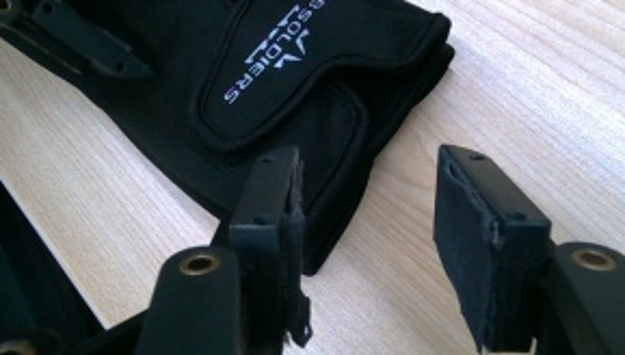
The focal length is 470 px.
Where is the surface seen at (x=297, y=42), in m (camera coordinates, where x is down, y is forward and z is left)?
(-0.042, 0.145, 0.005)

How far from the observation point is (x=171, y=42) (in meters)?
0.170

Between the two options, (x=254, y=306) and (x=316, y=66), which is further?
(x=316, y=66)

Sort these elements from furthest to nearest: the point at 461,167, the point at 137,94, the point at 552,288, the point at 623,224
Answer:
the point at 137,94 → the point at 623,224 → the point at 461,167 → the point at 552,288

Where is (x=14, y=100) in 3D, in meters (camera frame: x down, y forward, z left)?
(-0.034, 0.209, 0.131)

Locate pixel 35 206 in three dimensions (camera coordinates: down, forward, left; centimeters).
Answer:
(1.2, 19.3, 11.1)

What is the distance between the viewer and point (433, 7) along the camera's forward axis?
6.68 inches

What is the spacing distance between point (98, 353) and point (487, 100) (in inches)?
5.42

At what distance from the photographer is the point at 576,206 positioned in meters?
0.144

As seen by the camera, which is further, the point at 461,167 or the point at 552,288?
the point at 461,167

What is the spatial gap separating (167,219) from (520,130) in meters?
0.129

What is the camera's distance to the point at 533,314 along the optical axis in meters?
0.073

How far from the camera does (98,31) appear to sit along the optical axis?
157 mm

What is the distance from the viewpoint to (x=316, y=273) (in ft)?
0.523

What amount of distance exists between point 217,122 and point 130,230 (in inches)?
2.48

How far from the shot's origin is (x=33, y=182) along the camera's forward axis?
19.6 cm

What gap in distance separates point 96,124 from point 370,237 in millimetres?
122

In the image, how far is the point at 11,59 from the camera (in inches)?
8.46

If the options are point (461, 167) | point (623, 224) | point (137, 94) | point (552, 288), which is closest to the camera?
point (552, 288)

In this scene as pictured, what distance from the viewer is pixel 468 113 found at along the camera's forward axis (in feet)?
0.520

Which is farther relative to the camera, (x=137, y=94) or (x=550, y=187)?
(x=137, y=94)

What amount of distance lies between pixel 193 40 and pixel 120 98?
3.8 centimetres

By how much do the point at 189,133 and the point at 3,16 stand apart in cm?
6.3
